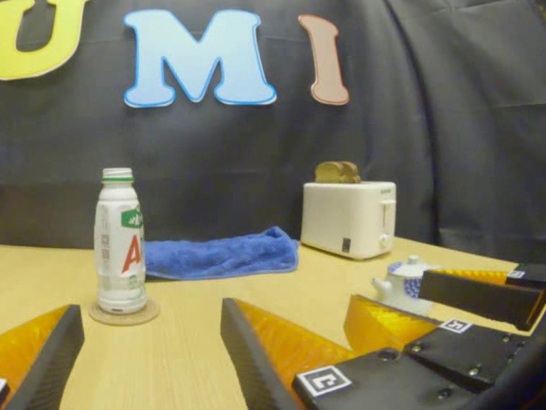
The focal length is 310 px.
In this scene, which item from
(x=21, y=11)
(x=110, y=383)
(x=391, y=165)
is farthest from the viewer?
(x=391, y=165)

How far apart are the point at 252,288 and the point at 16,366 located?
42.1 cm

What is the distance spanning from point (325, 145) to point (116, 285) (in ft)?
2.160

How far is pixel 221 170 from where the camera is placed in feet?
2.313

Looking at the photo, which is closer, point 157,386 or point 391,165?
point 157,386

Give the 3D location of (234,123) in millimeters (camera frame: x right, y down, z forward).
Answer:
(-87, -221, 704)

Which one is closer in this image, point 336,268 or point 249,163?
point 336,268

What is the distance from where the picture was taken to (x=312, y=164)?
79.9 centimetres

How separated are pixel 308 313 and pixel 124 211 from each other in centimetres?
27.8

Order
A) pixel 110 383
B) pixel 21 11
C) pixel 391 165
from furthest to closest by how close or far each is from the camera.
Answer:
pixel 391 165, pixel 21 11, pixel 110 383

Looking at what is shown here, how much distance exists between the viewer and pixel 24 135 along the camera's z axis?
51.1 centimetres

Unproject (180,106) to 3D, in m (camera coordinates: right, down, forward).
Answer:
(-0.207, -0.263, 0.650)

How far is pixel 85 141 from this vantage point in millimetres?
575

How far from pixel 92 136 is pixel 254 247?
0.459m

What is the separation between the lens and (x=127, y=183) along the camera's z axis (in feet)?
1.070

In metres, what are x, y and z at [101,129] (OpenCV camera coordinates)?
(-0.382, -0.199, 0.586)

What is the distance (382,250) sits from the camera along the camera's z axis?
628 mm

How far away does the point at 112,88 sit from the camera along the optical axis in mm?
583

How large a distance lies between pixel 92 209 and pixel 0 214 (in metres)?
0.253

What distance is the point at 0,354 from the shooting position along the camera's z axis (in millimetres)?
63

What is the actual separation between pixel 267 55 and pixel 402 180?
23.68 inches

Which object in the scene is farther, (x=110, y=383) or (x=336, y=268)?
(x=336, y=268)

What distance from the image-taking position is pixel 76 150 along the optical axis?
1.864ft
